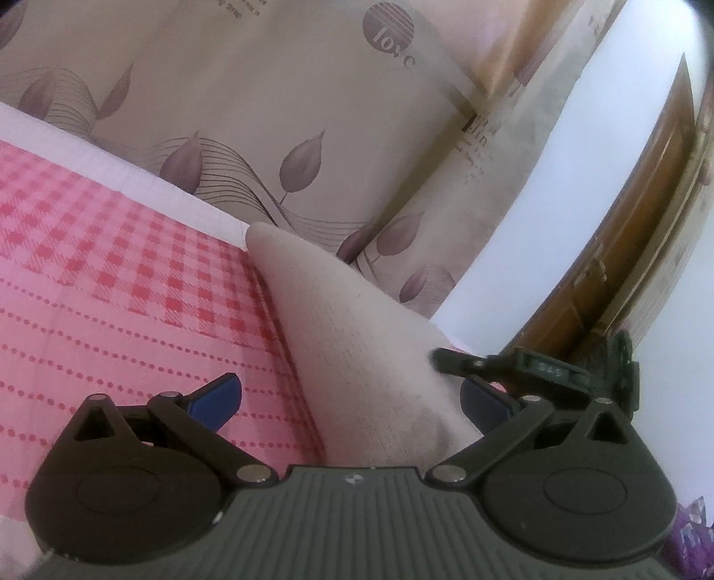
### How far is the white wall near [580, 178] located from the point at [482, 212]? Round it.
around 0.36 meters

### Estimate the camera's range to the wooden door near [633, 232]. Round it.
around 0.88 meters

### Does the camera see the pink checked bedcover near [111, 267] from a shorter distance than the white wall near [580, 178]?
yes

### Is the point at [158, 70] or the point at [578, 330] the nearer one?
the point at [158, 70]

